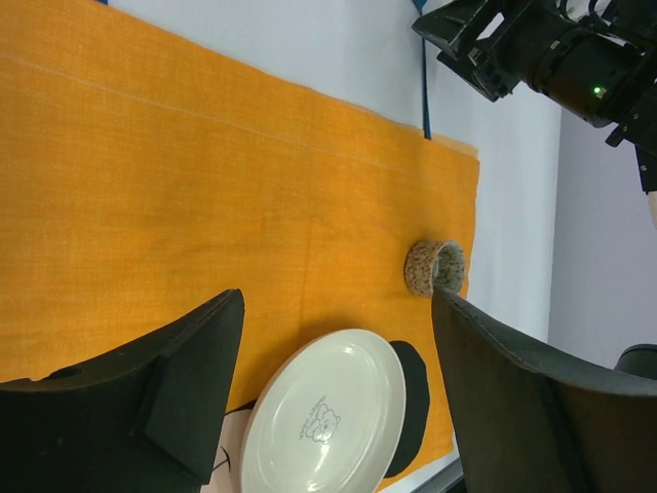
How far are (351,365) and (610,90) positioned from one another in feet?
1.05

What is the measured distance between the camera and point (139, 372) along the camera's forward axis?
7.5cm

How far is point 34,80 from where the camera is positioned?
0.739 feet

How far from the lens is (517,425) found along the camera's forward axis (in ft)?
0.25

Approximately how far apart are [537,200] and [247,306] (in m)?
0.58

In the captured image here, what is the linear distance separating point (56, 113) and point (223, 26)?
0.13 meters

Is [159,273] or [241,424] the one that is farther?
[241,424]

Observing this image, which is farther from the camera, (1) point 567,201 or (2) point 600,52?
(1) point 567,201

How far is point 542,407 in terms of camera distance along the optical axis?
67mm

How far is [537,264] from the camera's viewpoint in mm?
716

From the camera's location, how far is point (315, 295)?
37.3cm

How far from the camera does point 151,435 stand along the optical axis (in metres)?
0.08

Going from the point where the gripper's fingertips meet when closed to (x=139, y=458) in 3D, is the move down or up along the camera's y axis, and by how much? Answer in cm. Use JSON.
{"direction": "down", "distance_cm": 2.0}

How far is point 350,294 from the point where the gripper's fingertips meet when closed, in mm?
256

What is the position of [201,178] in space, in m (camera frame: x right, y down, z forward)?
(-0.097, -0.051, 0.294)

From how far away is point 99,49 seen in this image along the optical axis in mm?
245

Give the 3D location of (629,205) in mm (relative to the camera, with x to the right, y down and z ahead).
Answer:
(523, -73, 700)

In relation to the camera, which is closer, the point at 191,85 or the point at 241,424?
the point at 191,85

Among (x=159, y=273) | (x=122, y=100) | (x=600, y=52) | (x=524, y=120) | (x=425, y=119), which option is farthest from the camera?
(x=524, y=120)

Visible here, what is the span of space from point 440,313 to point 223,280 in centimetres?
21.5

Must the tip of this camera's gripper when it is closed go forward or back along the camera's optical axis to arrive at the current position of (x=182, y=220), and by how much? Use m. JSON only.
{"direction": "forward", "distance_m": 0.137}

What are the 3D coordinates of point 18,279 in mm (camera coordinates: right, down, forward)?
(-180, 19, 227)

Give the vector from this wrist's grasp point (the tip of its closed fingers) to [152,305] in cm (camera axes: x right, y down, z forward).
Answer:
(-12.7, 2.1, 12.8)

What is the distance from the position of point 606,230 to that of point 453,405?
766 mm

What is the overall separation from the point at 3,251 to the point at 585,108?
0.41 m

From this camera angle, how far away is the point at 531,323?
721 millimetres

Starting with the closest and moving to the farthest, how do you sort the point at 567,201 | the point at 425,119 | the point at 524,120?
the point at 425,119 < the point at 524,120 < the point at 567,201
